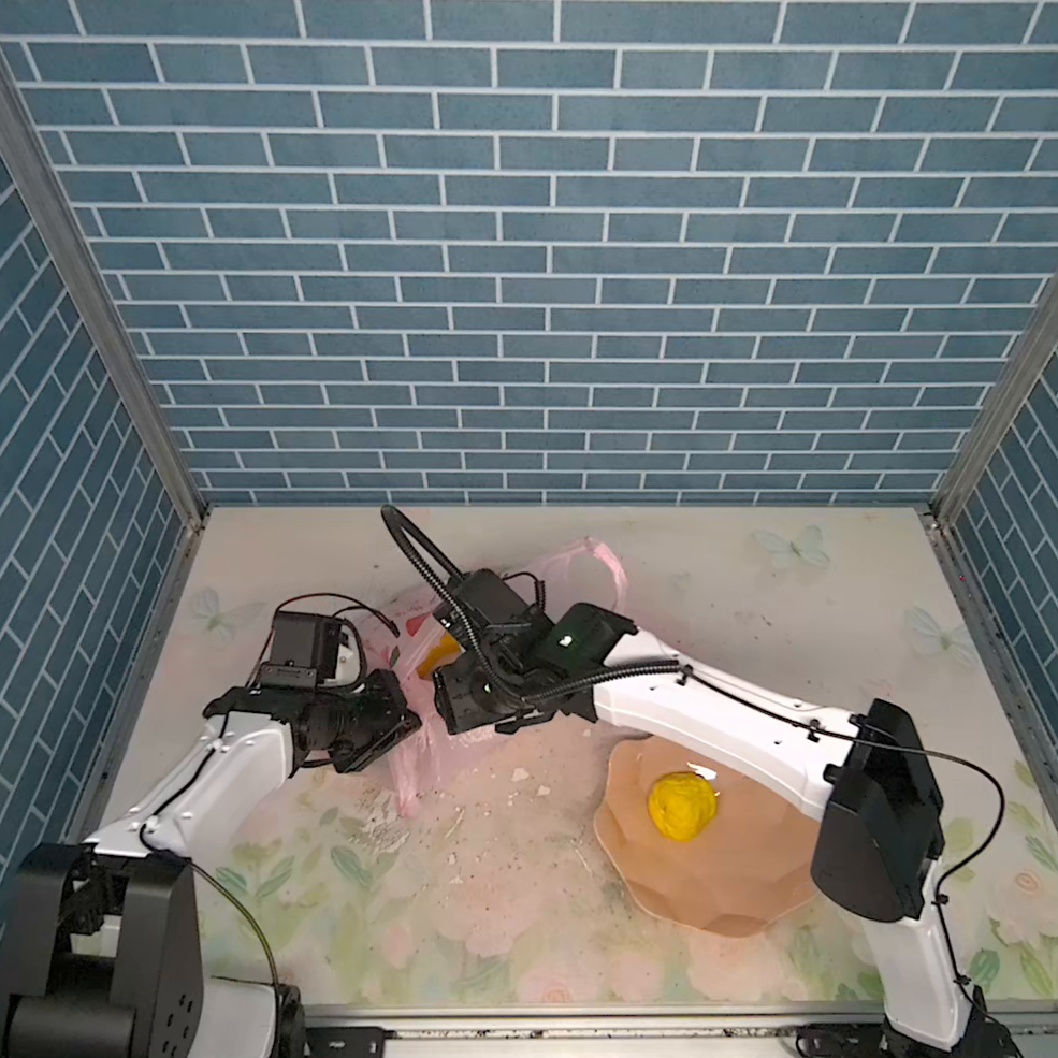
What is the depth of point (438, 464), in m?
1.216
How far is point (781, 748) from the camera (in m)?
0.519
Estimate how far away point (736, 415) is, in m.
1.139
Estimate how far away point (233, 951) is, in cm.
81.9
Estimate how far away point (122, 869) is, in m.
0.458
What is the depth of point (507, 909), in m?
0.853
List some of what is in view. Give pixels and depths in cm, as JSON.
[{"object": "yellow fake fruit", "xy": [685, 803], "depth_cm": 86.4}, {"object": "pink scalloped bowl", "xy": [650, 861], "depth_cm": 88.1}]
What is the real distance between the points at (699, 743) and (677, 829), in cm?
34.9
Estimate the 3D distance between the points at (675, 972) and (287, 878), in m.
0.429
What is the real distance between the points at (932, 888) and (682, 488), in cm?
78.1
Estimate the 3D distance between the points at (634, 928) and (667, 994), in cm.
7.0
